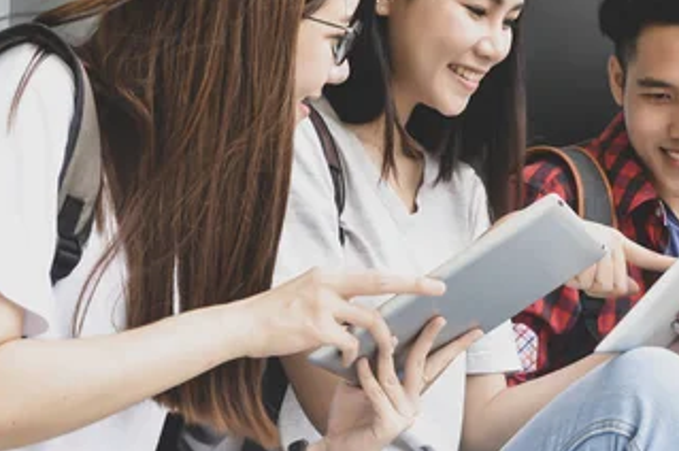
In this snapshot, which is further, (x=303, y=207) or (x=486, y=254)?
(x=303, y=207)

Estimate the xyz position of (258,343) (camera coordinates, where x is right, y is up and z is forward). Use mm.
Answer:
(-61, -89, 1034)

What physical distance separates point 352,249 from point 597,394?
36 cm

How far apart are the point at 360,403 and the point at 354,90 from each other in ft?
1.66

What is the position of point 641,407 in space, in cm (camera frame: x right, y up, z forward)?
(31, -18, 136)

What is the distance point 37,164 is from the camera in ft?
3.21

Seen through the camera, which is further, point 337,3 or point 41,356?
point 337,3

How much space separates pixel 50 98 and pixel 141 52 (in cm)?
14

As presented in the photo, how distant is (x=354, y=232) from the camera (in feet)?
5.27

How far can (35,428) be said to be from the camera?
94 centimetres

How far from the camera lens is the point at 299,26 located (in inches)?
46.4

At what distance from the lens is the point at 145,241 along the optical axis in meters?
1.10

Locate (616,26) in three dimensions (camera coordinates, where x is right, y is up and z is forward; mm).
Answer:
(465, 335, 2276)

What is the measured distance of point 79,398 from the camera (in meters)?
0.95

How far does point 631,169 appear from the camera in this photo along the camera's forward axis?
83.7 inches

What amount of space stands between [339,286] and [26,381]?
26 cm

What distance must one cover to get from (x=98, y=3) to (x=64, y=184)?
18 centimetres

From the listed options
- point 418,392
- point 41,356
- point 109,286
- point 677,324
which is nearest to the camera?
point 41,356

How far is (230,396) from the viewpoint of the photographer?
4.06ft

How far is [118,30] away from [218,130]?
0.38 ft

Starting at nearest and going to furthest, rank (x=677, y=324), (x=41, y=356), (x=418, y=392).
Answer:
(x=41, y=356), (x=418, y=392), (x=677, y=324)

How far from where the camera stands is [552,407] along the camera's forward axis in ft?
4.83
